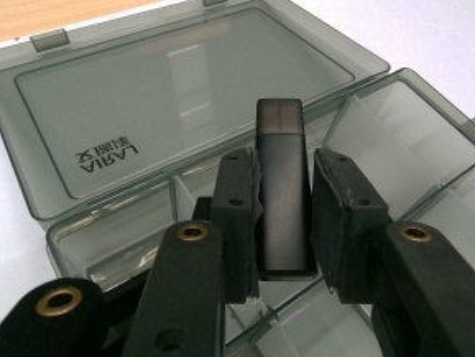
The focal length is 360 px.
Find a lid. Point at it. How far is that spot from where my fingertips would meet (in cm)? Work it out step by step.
Where the fingertips would meet: at (291, 185), depth: about 11.2 cm
Lid: at (125, 92), depth: about 20.5 cm
Ahead = object depth - fingertip depth = 20.5 - 11.2 = 9.3 cm
Right of the fingertips: about -8.7 cm
Down from the fingertips: about -5.2 cm
Straight-line distance = sqrt(ahead^2 + right^2 + down^2) = sqrt(9.3^2 + (-8.7)^2 + (-5.2)^2) = 13.8 cm
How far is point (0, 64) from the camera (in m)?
0.195
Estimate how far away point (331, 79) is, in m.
0.228
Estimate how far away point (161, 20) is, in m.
0.246
